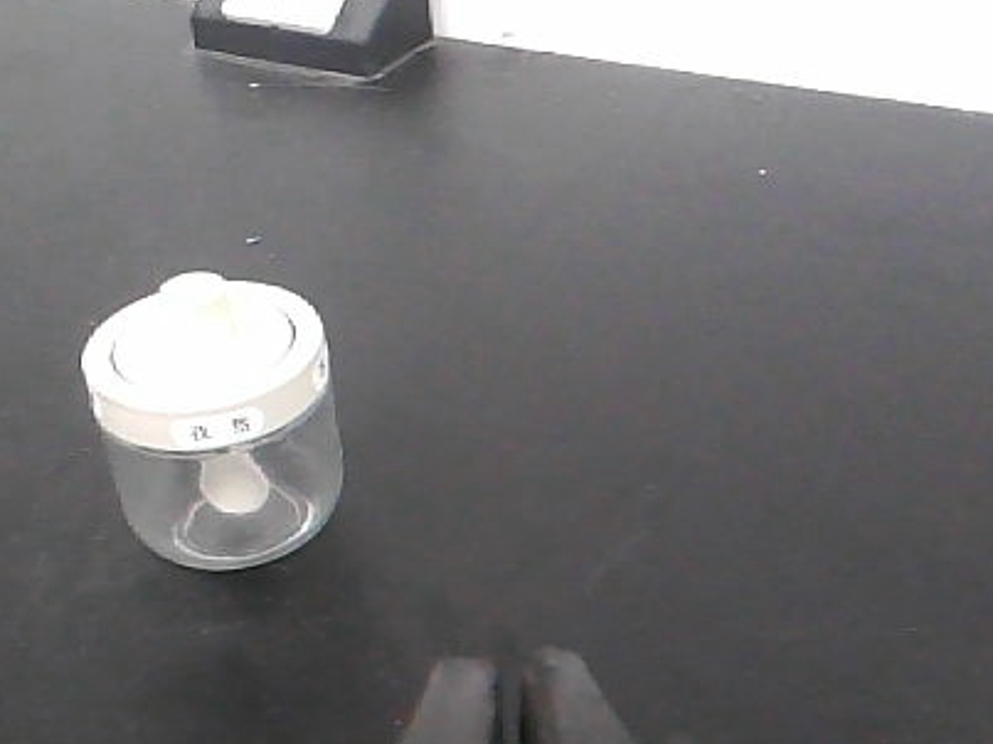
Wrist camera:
(1) What's the grasp width for the cream-white lid at pixel 210,360?
Solution: 7.8 centimetres
(2) Could you estimate how far the cream-white lid at pixel 210,360 is from the camera?
Solution: 40.1 centimetres
